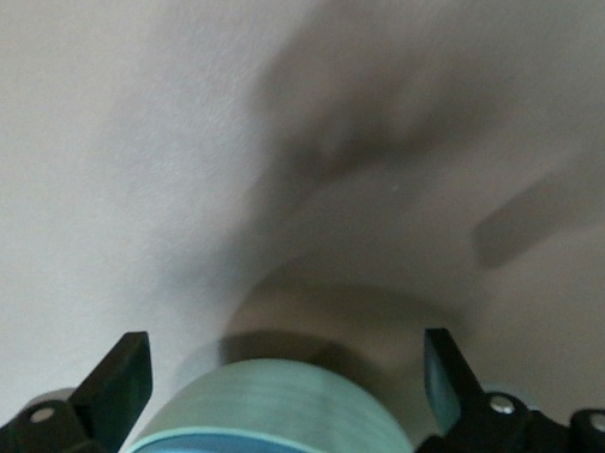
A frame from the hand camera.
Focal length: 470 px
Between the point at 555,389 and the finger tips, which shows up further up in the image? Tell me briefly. The finger tips are further up in the image.
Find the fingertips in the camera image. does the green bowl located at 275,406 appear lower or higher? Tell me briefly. In the camera image, the green bowl located at 275,406 appears lower than the fingertips.
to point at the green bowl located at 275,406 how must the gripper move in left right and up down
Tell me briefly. The move is 0.2 in left and 1.3 in down.
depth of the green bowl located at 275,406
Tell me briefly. About 6.9 in.
